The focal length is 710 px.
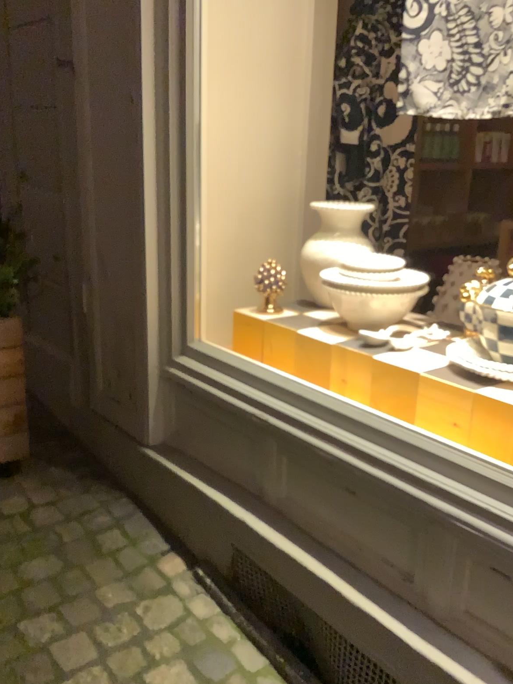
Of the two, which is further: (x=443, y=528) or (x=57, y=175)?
(x=57, y=175)

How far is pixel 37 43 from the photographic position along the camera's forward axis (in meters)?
2.40

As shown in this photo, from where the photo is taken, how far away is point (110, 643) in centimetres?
168

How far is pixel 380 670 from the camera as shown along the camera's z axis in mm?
1431

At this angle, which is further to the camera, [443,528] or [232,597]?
[232,597]

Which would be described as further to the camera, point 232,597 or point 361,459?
point 232,597

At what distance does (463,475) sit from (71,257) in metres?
1.63

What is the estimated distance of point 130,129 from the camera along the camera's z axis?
2.03 m

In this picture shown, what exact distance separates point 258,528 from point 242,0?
1.43 metres

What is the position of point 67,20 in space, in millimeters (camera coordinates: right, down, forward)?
(-583, -992, 2213)

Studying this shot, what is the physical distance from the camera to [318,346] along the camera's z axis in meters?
1.80

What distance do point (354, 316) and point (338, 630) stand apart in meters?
0.76

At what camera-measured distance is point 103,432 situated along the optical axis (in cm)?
241

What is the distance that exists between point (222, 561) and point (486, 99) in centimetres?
133

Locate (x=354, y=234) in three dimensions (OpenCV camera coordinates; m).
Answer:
(0.29, -0.32, 2.10)

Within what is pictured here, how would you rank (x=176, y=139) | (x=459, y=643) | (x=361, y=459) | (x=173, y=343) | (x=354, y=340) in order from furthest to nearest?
(x=173, y=343) > (x=176, y=139) > (x=354, y=340) > (x=361, y=459) > (x=459, y=643)

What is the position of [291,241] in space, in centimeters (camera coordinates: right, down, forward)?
(12, -33, 237)

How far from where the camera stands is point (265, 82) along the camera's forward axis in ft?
6.93

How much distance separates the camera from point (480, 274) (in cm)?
191

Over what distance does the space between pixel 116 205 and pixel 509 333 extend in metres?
1.21

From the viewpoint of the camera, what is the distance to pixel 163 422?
85.8 inches

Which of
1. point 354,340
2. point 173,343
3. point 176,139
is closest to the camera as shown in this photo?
point 354,340

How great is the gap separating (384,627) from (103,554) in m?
0.90
